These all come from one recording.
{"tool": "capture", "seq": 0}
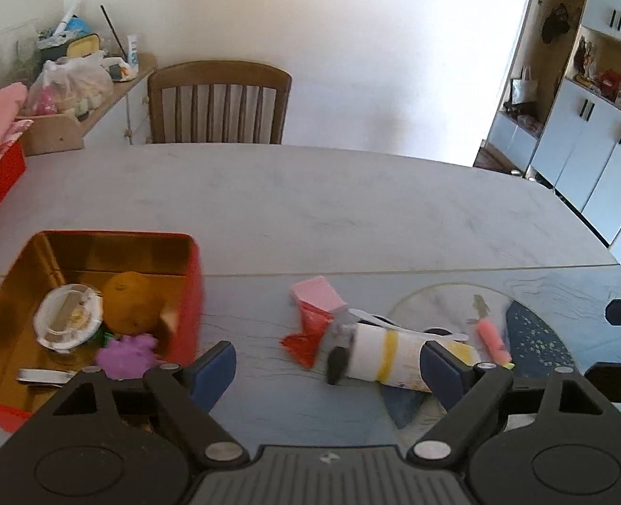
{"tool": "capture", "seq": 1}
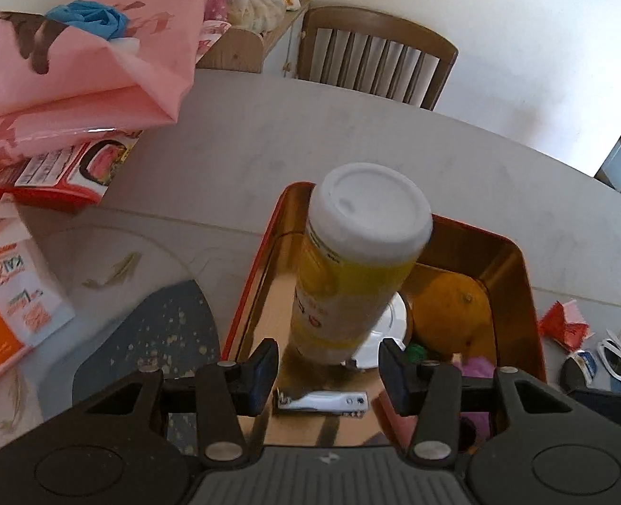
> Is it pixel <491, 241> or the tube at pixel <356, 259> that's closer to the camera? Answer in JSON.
{"result": "tube at pixel <356, 259>"}
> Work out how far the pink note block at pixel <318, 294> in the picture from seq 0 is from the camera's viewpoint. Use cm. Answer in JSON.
{"result_cm": 34.2}
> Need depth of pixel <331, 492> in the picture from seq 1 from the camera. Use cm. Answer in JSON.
{"result_cm": 4.7}
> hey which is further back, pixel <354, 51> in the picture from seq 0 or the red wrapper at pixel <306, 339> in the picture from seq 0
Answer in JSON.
{"result": "pixel <354, 51> in the picture from seq 0"}
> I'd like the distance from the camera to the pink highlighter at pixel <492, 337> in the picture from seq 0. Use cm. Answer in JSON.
{"result_cm": 31.4}
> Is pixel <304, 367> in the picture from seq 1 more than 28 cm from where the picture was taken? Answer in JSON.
{"result": false}
